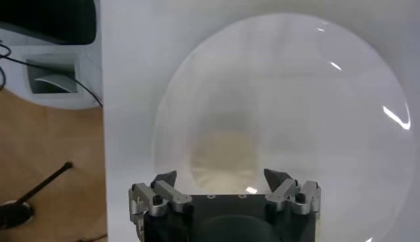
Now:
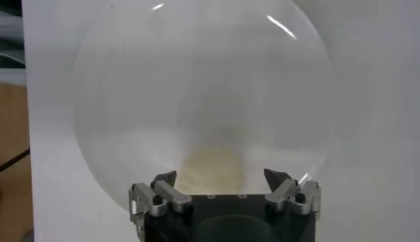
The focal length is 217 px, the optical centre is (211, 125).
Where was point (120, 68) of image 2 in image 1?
[195, 113]
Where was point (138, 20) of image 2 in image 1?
[215, 67]
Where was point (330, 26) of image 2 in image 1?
[400, 64]
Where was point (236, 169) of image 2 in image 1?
hidden
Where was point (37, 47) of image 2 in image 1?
[114, 94]
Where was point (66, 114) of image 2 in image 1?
[140, 157]
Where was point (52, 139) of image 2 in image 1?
[126, 181]
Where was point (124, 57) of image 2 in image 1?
[199, 103]
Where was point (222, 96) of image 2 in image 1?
[293, 137]
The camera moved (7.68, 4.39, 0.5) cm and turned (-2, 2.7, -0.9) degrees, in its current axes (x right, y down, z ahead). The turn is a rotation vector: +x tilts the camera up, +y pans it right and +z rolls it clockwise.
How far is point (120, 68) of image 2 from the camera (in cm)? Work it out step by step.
Match in image 1: (195, 113)
Lens distortion: small
Without the rotation = (195, 113) rotated by (2, -2.7, 0.9) degrees = (185, 105)
Shift in x = 185 - 120 = 65 px
Pixels from centre = 185 - 211 = -26 px
Depth = (focal length * move right - pixels from centre * move ahead) / shift = (217 * 7.68 - (-26) * 0.5) / 65 = (1666.56 - (-13)) / 65 = 1679.56 / 65 = 25.8 cm
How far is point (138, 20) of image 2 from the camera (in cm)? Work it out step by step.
Match in image 1: (215, 67)
Lens distortion: small
Without the rotation = (215, 67) rotated by (2, -2.7, 0.9) degrees = (206, 59)
Shift in x = 206 - 138 = 68 px
Pixels from centre = 206 - 211 = -5 px
Depth = (focal length * move right - pixels from centre * move ahead) / shift = (217 * 7.68 - (-5) * 0.5) / 68 = (1666.56 - (-2.5)) / 68 = 1669.06 / 68 = 24.5 cm
